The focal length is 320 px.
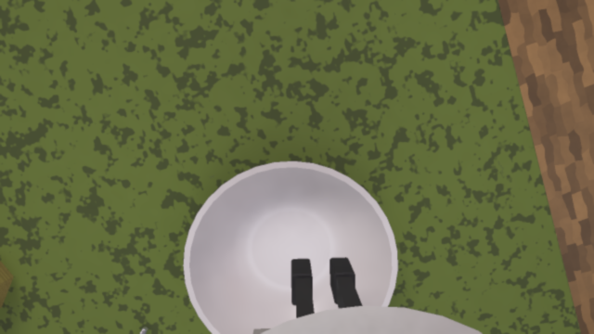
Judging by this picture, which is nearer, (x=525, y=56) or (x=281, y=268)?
(x=281, y=268)

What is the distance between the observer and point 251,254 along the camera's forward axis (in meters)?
0.189

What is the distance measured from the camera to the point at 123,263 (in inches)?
7.58

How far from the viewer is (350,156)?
0.612 ft

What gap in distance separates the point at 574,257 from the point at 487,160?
97.0 centimetres

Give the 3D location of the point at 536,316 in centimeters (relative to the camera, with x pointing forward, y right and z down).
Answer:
(20.1, 15.3, 9.6)

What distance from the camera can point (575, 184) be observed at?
839 millimetres

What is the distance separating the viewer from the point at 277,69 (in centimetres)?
18.0

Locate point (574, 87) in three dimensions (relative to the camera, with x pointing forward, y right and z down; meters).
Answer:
(0.809, 0.713, -0.204)

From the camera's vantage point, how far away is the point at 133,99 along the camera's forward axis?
181 millimetres

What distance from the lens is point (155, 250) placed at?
0.192 m

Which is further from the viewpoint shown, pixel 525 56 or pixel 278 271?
pixel 525 56

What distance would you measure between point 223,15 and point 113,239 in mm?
147

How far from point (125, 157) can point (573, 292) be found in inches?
45.89

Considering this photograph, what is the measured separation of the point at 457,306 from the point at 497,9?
0.586 feet

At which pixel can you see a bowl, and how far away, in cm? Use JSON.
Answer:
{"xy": [277, 231], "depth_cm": 18.7}

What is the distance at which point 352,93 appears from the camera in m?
0.182

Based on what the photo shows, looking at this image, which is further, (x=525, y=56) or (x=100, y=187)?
(x=525, y=56)
